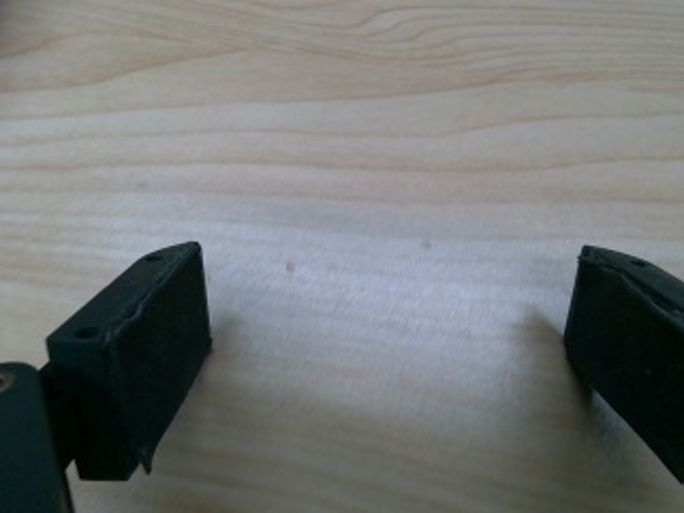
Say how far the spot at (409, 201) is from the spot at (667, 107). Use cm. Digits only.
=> 8.5
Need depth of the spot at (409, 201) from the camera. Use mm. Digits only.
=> 119
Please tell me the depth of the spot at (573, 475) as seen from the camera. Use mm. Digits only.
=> 89
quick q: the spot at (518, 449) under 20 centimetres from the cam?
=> yes
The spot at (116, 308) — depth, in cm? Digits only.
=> 6.7
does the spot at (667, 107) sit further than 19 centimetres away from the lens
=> no
